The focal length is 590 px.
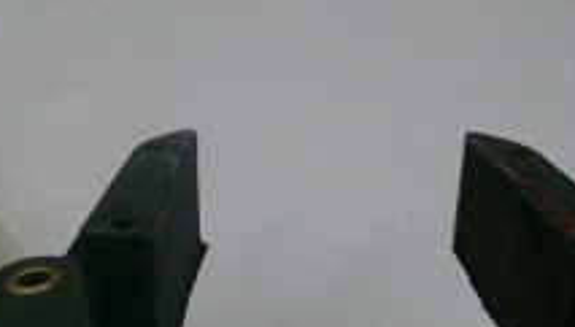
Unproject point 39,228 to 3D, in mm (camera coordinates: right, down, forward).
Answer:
(-89, 23, 208)

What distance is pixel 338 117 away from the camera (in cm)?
26.7

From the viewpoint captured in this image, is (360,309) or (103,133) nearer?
(360,309)

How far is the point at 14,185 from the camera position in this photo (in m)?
0.22

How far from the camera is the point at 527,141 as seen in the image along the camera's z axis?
269 mm

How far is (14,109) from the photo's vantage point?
24.7 centimetres

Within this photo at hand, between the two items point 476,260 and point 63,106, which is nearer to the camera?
point 476,260

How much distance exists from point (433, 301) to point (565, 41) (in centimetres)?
20.1

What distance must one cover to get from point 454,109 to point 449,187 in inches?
2.05

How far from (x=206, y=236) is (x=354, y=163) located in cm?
7.2

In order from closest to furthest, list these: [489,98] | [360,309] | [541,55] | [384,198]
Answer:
[360,309], [384,198], [489,98], [541,55]

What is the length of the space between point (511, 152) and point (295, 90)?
0.19 meters

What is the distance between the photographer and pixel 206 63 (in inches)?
11.13

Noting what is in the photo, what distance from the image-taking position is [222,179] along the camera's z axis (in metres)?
0.23

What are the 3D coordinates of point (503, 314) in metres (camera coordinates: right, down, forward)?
(0.032, 0.022, 0.089)

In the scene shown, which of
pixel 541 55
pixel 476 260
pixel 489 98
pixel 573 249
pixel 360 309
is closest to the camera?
pixel 573 249

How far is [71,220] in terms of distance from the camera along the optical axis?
212mm

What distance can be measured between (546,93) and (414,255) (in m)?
0.13

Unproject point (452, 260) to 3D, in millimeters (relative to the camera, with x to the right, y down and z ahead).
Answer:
(61, 36, 219)

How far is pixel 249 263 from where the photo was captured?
0.21m

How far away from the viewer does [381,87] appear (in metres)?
0.28

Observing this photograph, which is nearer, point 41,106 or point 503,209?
point 503,209

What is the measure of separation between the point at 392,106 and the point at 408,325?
0.367ft
